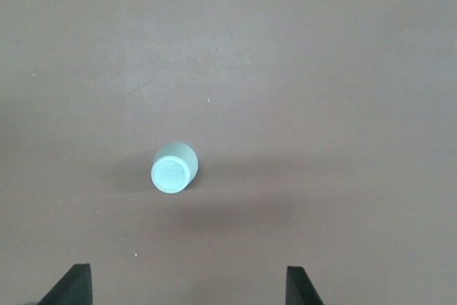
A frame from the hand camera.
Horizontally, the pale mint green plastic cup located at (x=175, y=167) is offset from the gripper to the left.
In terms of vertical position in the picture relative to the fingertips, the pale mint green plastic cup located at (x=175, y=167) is further up.
